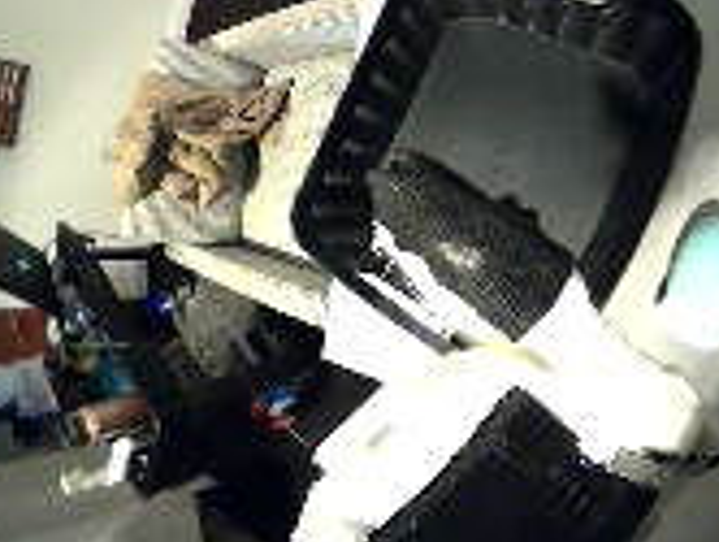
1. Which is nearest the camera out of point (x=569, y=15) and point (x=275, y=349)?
point (x=569, y=15)
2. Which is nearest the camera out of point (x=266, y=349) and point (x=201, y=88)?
point (x=201, y=88)
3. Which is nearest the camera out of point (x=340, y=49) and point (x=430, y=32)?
point (x=430, y=32)
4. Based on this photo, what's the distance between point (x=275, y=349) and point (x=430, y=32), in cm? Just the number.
99.1
